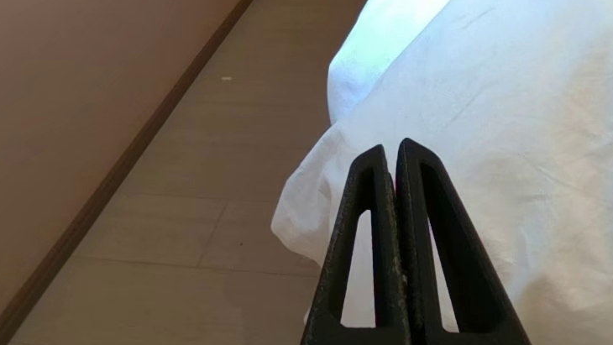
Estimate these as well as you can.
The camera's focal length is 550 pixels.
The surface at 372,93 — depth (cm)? The camera is 47.7 cm from the surface at 372,93.
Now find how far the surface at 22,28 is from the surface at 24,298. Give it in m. The distance is about 0.457 m.
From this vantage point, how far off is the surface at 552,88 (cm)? The depth is 37.0 cm.
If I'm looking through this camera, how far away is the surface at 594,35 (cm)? It's roughly 37.1 cm from the lens.
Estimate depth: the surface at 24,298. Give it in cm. That's 97.6 cm.
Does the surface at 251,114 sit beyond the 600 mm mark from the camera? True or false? true
